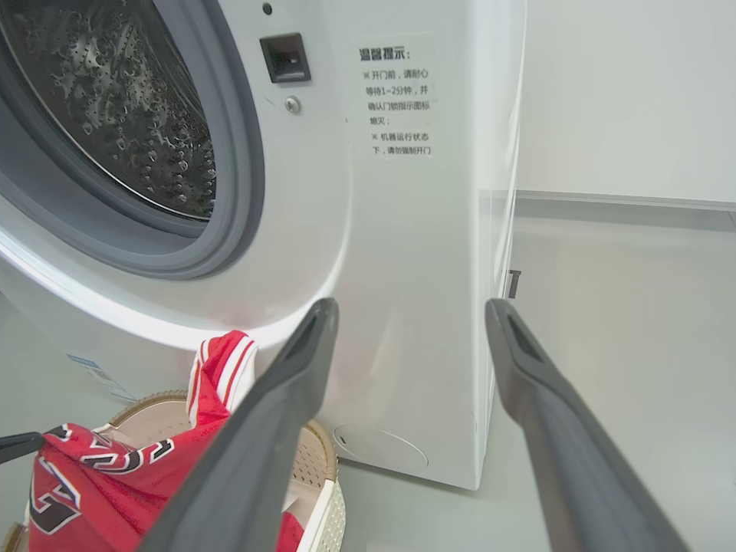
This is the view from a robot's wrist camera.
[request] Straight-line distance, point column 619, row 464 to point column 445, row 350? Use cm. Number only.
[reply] 21.0
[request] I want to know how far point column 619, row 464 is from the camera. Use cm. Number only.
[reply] 5.9
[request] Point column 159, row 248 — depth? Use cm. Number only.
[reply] 35.7
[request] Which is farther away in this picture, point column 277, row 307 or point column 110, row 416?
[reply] point column 110, row 416
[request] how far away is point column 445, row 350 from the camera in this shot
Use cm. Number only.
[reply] 26.7
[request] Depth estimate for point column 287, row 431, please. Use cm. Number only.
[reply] 7.3
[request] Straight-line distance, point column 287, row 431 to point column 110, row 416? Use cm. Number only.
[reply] 72.7
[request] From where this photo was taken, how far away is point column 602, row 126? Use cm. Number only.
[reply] 67.3
